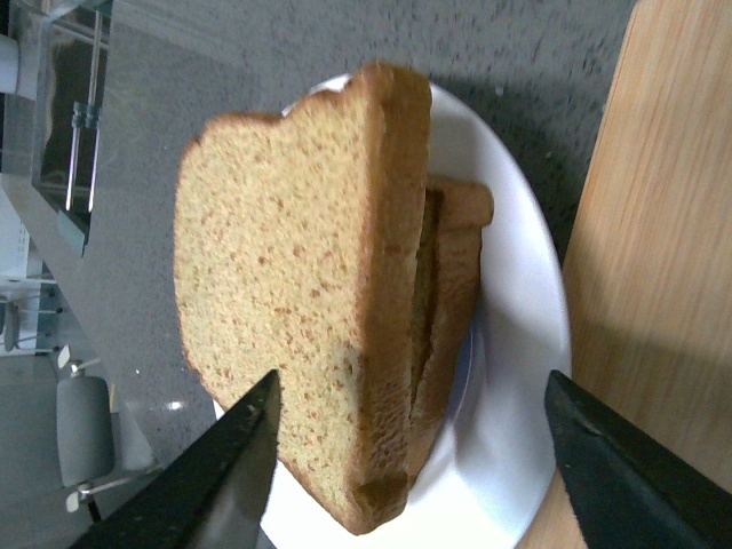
[request] What planar nudge makes the fingers point straight at the plate at <476, 494>?
[reply] Right: 2.4 centimeters and down: 4.9 centimeters
[request] How far ahead, along the approach direction, is the plate at <476, 494> from the gripper fingers?
[reply] 0.6 centimeters
